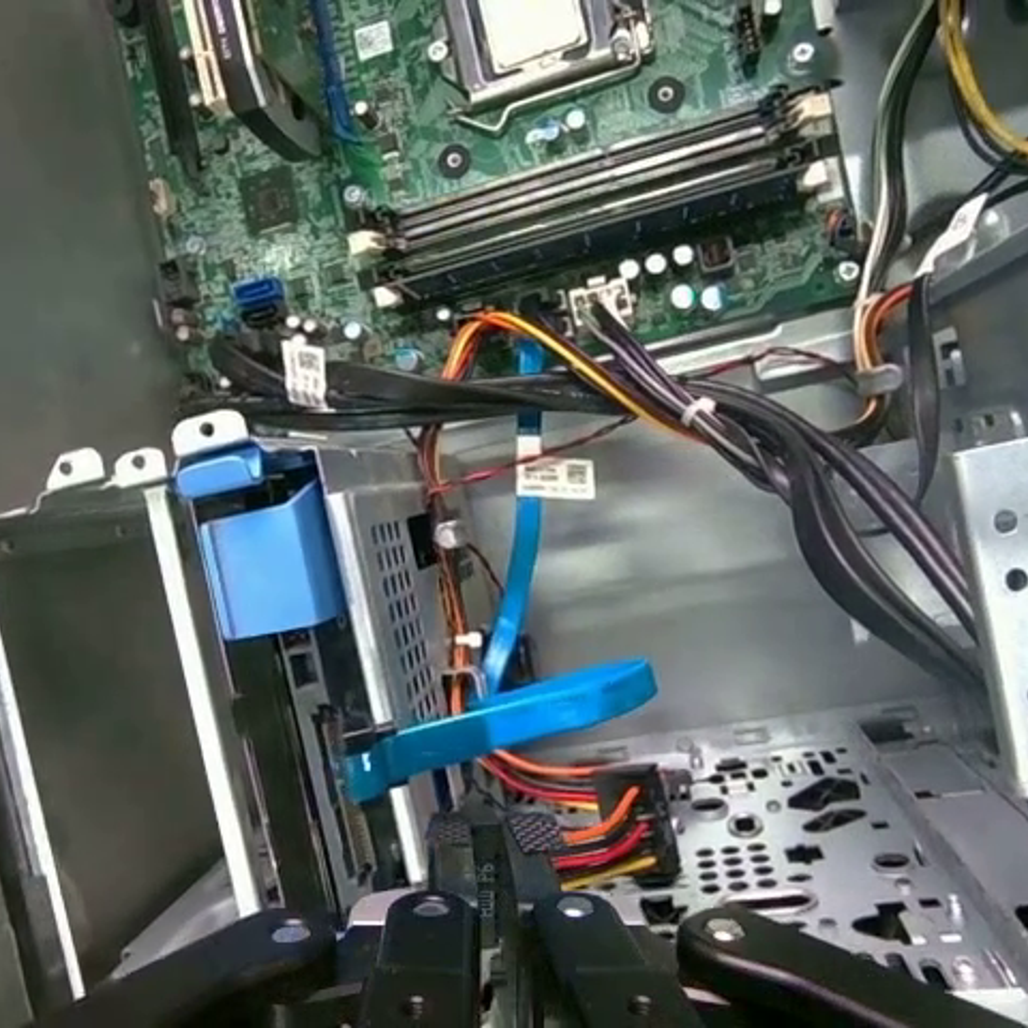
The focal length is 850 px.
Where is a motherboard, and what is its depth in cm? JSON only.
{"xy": [380, 170], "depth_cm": 31.1}
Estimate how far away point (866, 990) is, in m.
0.097
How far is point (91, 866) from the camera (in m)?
0.218
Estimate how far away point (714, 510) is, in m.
0.309
